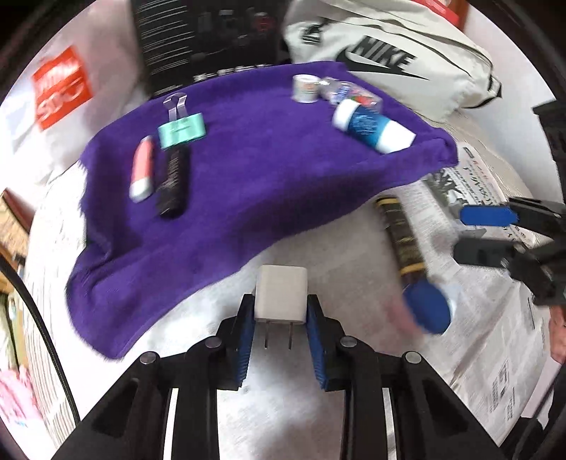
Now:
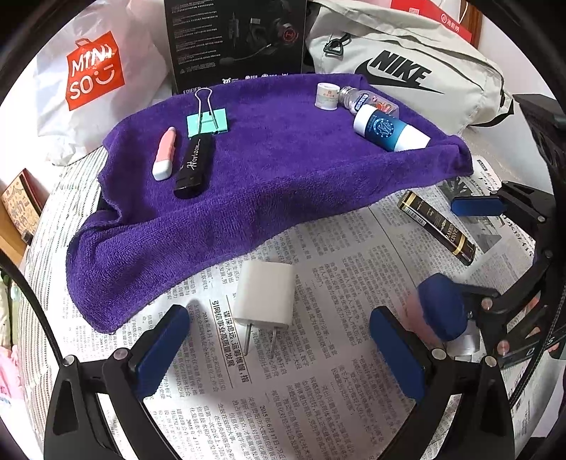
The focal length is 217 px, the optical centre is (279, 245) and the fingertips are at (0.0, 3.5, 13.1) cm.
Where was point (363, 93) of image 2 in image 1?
[344, 85]
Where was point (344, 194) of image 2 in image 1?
[324, 207]
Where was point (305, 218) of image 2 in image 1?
[284, 235]
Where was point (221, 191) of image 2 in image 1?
[204, 210]
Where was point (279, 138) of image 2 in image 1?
[257, 142]
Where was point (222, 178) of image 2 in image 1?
[203, 193]
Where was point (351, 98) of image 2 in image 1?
[331, 90]
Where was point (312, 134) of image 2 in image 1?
[292, 134]
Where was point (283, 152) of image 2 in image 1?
[262, 158]
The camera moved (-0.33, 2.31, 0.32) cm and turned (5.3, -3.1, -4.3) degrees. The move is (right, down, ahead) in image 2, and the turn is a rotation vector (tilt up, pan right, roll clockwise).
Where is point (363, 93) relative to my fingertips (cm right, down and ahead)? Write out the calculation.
Match in image 1: (344, 85)
Lens distortion: too large to triangulate
Estimated depth ≈ 19.9 cm
Right of the camera ≈ 10.1 cm
Down from the camera ≈ -18.2 cm
From the fingertips = (right, down, depth) - fingertips = (10.1, -18.2, 19.9) - (0.0, 3.5, 13.1) = (10.1, -21.7, 6.8) cm
Is that point where the fingertips would close? no
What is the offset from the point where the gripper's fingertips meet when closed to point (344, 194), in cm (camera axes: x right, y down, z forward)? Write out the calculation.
Match in image 1: (324, 207)
Lens distortion: small
With the camera's turn undone = (324, 207) rotated by (-5.3, 3.1, 4.3) degrees = (338, 231)
Parallax in y = 231 - 194 = 37 px
Pixels from centre = 231 - 245 = -14 px
Depth = (focal length × move down - pixels from centre × move ahead) / parallax = (217 × 2.31 - (-14) × 0.32) / 37 = (501.27 - (-4.48)) / 37 = 505.75 / 37 = 13.7 cm
Right of the camera ≈ 4.3 cm
Down from the camera ≈ -3.3 cm
From the fingertips = (right, down, depth) - fingertips = (4.3, -3.3, 13.7) - (0.0, 3.5, 13.1) = (4.3, -6.8, 0.6) cm
Is that point where the fingertips would close? no
